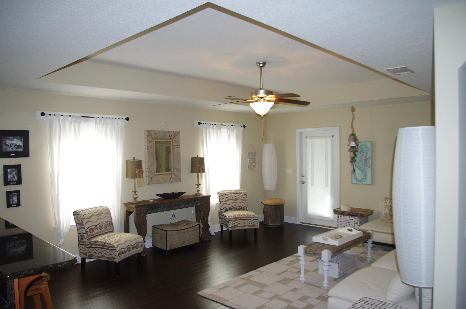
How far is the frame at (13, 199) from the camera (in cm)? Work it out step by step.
Endpoints: (13, 190), (13, 206)
Actual size ≈ 20.8 cm
Size in pixels = 206 - 190 = 16 px
Focal length ≈ 350 px
Depth = focal length * actual size / size in pixels = 350 * 20.8 / 16 = 455.0 cm
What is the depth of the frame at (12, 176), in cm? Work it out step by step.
Endpoints: (12, 164), (12, 184)
Actual size ≈ 25.9 cm
Size in pixels = 184 - 164 = 20 px
Depth = focal length * actual size / size in pixels = 350 * 25.9 / 20 = 453.2 cm
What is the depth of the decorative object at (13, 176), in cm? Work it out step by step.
Endpoints: (12, 164), (12, 184)
Actual size ≈ 25.9 cm
Size in pixels = 184 - 164 = 20 px
Depth = focal length * actual size / size in pixels = 350 * 25.9 / 20 = 453.2 cm
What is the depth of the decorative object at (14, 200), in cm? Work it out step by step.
Endpoints: (13, 190), (13, 206)
Actual size ≈ 20.9 cm
Size in pixels = 206 - 190 = 16 px
Depth = focal length * actual size / size in pixels = 350 * 20.9 / 16 = 457.2 cm
